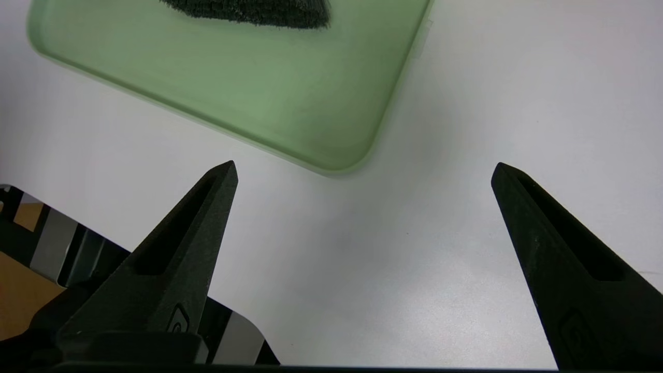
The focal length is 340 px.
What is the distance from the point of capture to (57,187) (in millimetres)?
341

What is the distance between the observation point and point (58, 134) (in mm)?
341

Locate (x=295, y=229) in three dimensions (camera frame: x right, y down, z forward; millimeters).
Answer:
(-32, 34, 282)

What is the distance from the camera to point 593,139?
0.23 meters

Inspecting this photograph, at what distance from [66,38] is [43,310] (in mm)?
275

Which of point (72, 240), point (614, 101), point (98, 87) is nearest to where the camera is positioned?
point (614, 101)

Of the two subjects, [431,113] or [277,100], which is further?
[277,100]

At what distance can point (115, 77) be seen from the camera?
0.33 metres

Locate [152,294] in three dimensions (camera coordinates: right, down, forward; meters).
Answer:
(-0.036, 0.021, 0.066)

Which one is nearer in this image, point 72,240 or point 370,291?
point 370,291

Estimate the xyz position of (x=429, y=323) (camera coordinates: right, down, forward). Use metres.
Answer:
(0.072, 0.103, 0.256)

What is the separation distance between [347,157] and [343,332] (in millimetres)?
142

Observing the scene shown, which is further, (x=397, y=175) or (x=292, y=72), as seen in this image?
(x=292, y=72)

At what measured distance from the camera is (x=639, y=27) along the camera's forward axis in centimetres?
23.0

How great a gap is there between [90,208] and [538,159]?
403 millimetres

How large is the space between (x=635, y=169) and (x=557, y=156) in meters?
0.05

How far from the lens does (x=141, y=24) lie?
12.54 inches

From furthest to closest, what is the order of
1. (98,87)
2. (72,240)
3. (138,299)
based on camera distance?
1. (72,240)
2. (98,87)
3. (138,299)

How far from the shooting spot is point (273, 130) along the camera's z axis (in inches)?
11.31

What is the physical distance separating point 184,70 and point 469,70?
24.7 centimetres

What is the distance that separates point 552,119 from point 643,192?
7.6 cm

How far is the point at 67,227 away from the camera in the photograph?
469 mm

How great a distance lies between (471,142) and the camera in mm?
252
